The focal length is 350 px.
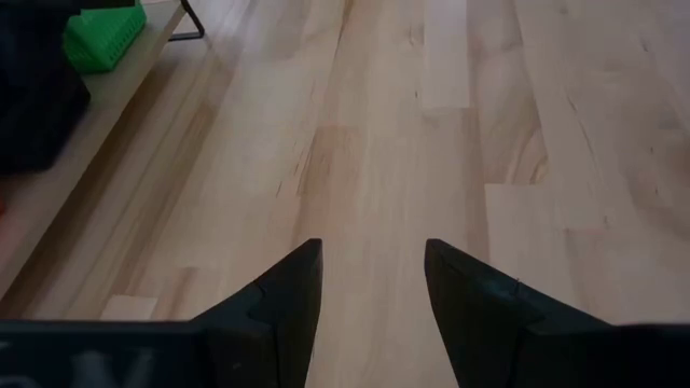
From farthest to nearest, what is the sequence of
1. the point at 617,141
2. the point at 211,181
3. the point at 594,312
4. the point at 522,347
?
the point at 211,181 > the point at 617,141 > the point at 594,312 > the point at 522,347

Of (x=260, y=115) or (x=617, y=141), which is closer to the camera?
(x=617, y=141)

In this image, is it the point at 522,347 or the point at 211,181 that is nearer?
the point at 522,347

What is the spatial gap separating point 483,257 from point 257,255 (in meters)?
0.16

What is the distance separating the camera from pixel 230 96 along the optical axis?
0.37 meters

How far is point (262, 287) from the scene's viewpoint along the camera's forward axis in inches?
2.84

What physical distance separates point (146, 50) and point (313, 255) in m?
0.38

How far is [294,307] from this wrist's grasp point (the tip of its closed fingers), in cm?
4.6

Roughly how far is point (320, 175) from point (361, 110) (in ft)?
0.26

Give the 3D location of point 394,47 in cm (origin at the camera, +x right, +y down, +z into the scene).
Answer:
(4.8, -15.7, 36.2)

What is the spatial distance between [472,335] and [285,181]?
0.24 m

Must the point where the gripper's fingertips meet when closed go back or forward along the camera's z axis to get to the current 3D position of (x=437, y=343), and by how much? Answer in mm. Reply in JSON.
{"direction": "forward", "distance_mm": 102}

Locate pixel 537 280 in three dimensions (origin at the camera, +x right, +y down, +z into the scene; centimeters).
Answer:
(12.0, 5.2, 21.9)

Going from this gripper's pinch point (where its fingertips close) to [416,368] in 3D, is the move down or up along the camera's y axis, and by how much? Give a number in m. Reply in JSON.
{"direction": "down", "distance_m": 0.082}

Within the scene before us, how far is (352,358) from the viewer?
216 millimetres

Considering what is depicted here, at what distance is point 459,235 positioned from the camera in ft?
0.80

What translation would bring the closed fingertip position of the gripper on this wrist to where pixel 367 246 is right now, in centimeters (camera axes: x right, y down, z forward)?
(0.4, 1.5, 14.2)

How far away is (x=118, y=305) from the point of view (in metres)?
0.26

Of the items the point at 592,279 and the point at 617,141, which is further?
the point at 617,141

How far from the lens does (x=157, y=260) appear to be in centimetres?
27.7

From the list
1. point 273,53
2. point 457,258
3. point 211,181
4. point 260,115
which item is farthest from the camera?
point 273,53

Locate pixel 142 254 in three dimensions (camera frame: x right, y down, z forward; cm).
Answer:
(-16.6, 4.6, 28.2)

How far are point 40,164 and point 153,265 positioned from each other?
124 mm

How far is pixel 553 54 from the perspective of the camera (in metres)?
0.32

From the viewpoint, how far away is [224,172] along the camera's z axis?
0.31 meters

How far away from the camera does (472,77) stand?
320 millimetres

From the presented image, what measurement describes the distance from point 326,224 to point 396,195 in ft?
0.19
